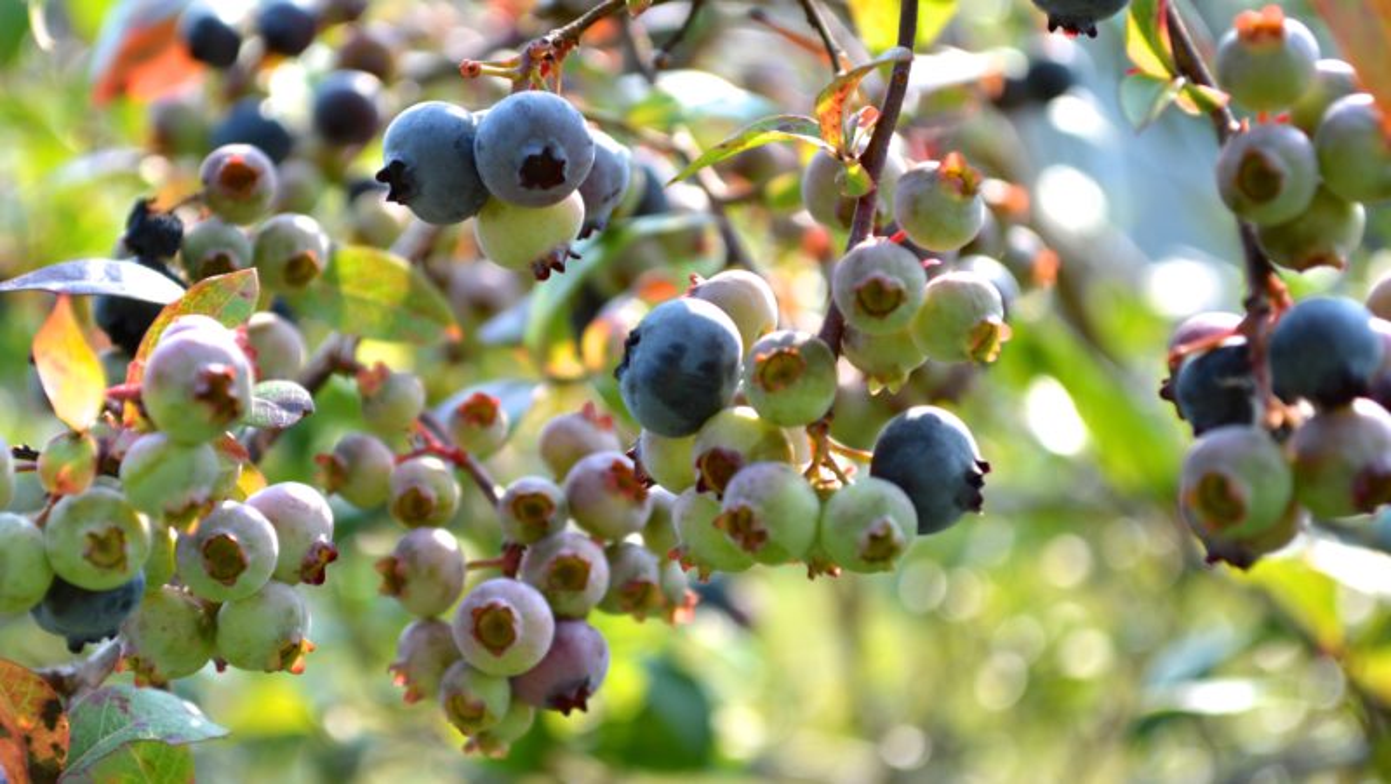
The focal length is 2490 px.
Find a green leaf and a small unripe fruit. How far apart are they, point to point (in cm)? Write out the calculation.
Green leaf: pixel (378, 298), depth ≈ 33.7 cm
Small unripe fruit: pixel (96, 539), depth ≈ 24.6 cm
Difference in the image plane ≈ 3.2 cm
Depth difference = 33.7 − 24.6 = 9.1 cm
Total distance = √(difference in the image plane² + depth difference²) = √(3.2² + 9.1²) = 9.6 cm
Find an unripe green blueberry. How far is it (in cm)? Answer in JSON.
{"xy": [197, 385], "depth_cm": 23.9}
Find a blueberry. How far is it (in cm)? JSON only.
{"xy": [680, 365], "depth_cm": 25.4}
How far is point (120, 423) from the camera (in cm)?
25.3
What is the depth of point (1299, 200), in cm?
24.6
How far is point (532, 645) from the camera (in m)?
0.28
